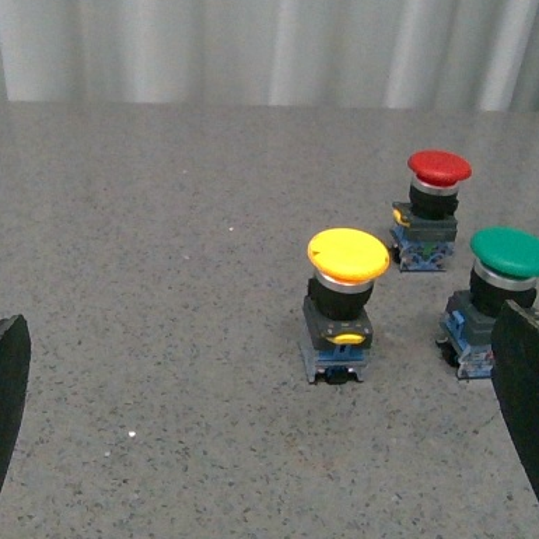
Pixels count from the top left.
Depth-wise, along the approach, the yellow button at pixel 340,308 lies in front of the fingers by 13.4 centimeters.
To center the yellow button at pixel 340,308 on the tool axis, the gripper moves 6.0 centimeters right and 10.8 centimeters down.
